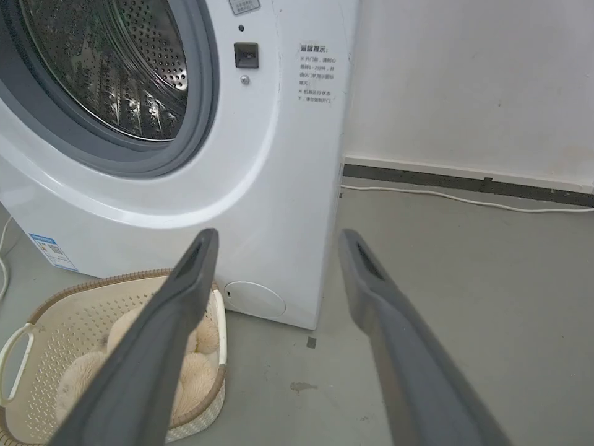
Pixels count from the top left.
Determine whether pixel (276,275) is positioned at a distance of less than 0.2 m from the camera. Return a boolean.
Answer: false
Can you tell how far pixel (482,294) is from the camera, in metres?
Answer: 0.669 m
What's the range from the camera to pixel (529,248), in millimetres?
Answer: 762 mm
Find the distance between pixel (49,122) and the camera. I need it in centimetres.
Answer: 39.4 cm
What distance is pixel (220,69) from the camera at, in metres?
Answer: 0.289 m
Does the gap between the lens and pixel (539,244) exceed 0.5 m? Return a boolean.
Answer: true
